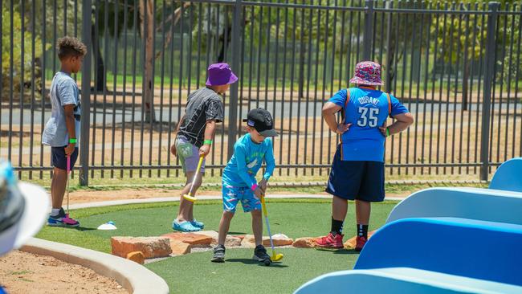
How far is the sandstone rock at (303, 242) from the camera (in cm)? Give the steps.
Opposite edges: (292, 242), (315, 242)
Physical size ≈ 18.5 cm
Size in pixels = 315 − 292 = 23 px
Focal length ≈ 1850 px
Distance = focal length × physical size ÷ size in pixels = 1850 × 18.5 ÷ 23 = 1488.0 cm
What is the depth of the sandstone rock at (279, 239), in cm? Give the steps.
Opposite edges: (262, 240), (293, 240)
Physical size ≈ 25.0 cm
Size in pixels = 293 − 262 = 31 px
Distance = focal length × physical size ÷ size in pixels = 1850 × 25.0 ÷ 31 = 1491.9 cm
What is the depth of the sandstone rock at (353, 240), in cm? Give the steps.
Opposite edges: (343, 248), (375, 230)
Physical size ≈ 30.2 cm
Size in pixels = √((375 − 343)² + (248 − 230)²) = 37 px
Distance = focal length × physical size ÷ size in pixels = 1850 × 30.2 ÷ 37 = 1510.0 cm
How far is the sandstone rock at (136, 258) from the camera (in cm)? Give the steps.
Opposite edges: (127, 254), (144, 260)
Physical size ≈ 13.7 cm
Size in pixels = √((144 − 127)² + (260 − 254)²) = 18 px
Distance = focal length × physical size ÷ size in pixels = 1850 × 13.7 ÷ 18 = 1408.1 cm
